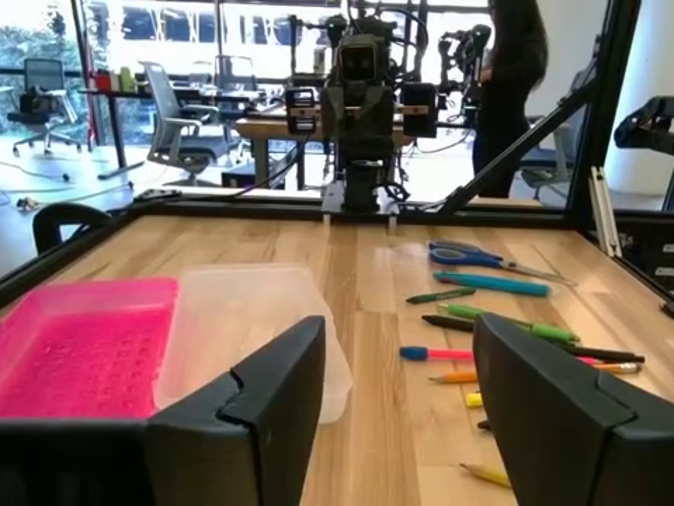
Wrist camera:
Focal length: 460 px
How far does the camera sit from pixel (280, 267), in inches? 19.9 inches.
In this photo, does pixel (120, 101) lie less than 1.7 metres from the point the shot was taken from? No.
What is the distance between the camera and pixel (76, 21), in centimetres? 415.6 centimetres.
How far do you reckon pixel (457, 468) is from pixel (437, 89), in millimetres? 435 millimetres.
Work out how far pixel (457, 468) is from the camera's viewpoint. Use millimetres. 290 millimetres.
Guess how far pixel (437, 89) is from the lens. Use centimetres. 55.5 centimetres.
